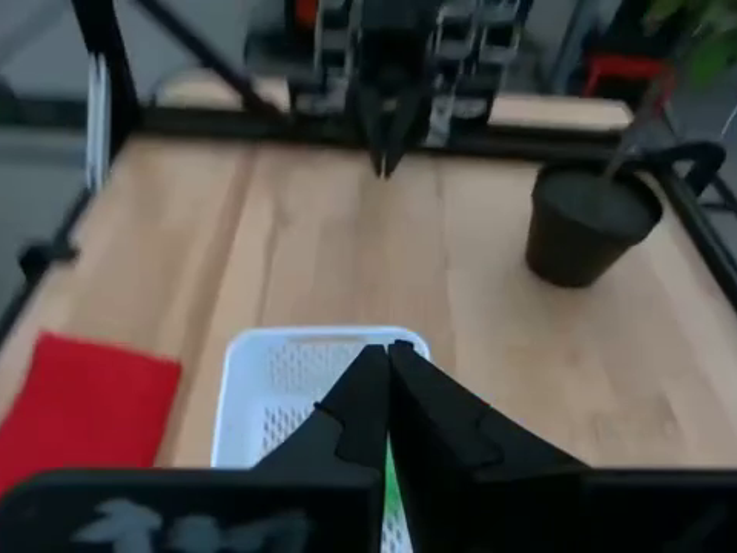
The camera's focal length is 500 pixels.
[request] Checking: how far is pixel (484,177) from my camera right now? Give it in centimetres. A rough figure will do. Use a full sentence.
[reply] From the lens, pixel (484,177) is about 66 centimetres away.
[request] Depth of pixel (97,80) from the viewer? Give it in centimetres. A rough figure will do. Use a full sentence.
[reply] Relative to the camera, pixel (97,80) sits at a depth of 58 centimetres.
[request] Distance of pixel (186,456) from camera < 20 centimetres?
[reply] nope
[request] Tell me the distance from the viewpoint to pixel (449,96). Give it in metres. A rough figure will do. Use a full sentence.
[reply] The camera is separated from pixel (449,96) by 0.45 metres.
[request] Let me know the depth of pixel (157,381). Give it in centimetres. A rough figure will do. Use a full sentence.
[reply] The range from the camera to pixel (157,381) is 40 centimetres.
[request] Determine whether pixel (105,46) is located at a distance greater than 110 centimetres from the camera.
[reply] nope
